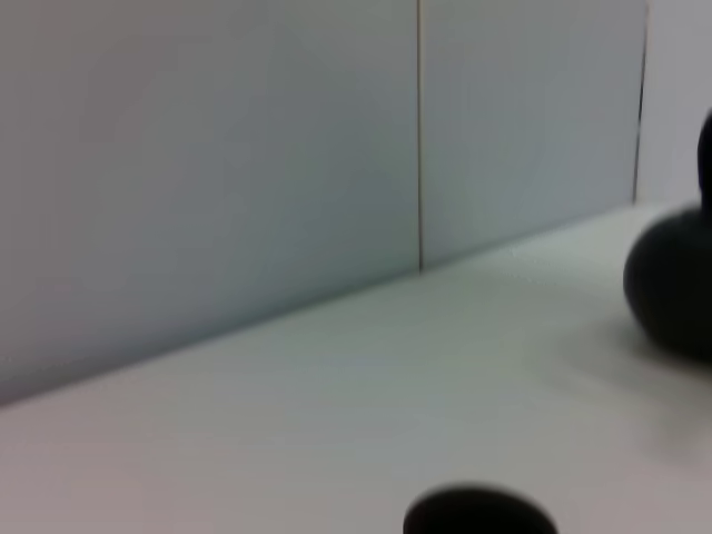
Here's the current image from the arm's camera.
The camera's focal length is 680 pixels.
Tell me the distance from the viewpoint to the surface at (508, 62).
about 67.0 cm
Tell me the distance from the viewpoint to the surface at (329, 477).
about 31.7 cm
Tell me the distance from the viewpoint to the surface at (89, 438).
about 36.5 cm
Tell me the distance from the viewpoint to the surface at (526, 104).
about 70.2 cm
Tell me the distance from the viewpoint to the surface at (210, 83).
about 46.7 cm
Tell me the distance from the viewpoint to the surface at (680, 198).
about 85.0 cm
